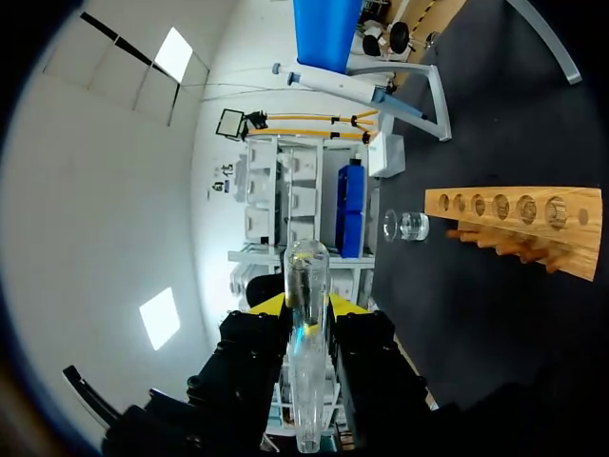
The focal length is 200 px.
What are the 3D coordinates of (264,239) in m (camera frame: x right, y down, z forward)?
(-0.475, 0.186, 2.113)

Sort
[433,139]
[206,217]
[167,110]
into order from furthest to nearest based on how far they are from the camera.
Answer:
1. [206,217]
2. [167,110]
3. [433,139]

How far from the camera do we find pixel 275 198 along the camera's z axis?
1.820 meters

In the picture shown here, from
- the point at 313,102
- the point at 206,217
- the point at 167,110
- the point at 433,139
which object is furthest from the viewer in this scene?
the point at 206,217

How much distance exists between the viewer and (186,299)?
2.264 meters

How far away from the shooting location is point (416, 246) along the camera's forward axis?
0.411m

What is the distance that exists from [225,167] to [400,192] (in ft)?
7.576

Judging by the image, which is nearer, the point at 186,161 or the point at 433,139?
the point at 433,139

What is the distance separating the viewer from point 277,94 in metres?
2.182

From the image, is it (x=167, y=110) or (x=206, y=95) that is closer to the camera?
(x=167, y=110)

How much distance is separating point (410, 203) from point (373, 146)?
0.202 m

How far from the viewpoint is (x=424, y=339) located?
1.011ft

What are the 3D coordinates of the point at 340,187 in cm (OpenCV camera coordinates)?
(35.8, -39.5, 223.2)

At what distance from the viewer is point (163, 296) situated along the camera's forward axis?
1.727 meters

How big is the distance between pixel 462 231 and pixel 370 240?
1.991m

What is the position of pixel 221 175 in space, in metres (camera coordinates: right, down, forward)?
(-1.102, -0.586, 2.328)

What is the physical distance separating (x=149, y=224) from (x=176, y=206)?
526 millimetres

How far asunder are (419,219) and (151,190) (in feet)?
7.412

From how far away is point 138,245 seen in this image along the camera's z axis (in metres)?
1.434

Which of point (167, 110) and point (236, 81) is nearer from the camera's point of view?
point (167, 110)

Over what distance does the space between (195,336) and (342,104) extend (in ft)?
12.660

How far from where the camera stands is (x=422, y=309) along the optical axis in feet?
1.126

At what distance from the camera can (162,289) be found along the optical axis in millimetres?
1764
